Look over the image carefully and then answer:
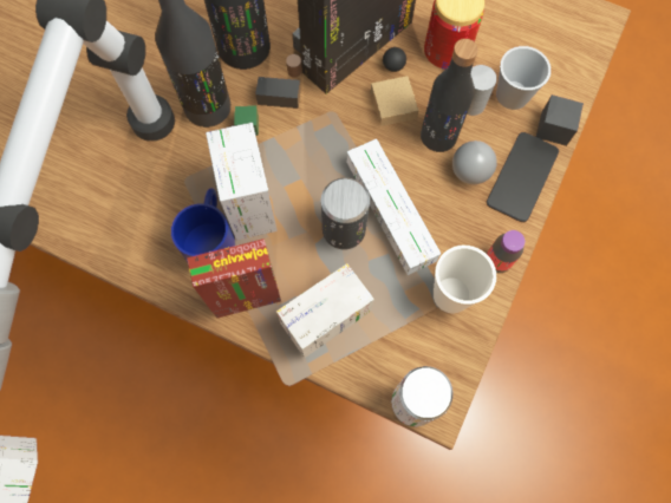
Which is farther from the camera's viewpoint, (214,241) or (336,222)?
(214,241)

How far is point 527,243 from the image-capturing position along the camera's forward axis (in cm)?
100.5

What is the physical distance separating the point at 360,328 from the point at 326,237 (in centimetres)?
14.2

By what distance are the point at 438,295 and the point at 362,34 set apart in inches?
16.57

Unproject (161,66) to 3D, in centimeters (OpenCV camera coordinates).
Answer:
(-28.7, -30.4, 109.9)

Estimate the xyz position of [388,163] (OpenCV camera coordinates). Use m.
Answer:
(0.079, -0.133, 1.001)

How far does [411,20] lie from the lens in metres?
1.12

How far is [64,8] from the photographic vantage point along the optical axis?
0.73m

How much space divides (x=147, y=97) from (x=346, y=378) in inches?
19.56

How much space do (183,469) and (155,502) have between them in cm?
9.5

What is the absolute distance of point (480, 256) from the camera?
89.2 cm

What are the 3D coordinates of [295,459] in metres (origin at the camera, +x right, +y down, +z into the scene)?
(-0.095, 0.501, 1.608)

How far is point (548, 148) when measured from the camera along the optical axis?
104.6 centimetres

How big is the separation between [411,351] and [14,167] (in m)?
0.56

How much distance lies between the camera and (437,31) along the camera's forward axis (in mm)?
1019

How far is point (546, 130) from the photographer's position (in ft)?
3.39

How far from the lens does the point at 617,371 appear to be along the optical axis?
167.6cm

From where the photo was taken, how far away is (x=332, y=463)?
5.267 feet

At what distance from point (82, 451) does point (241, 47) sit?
1.08 metres
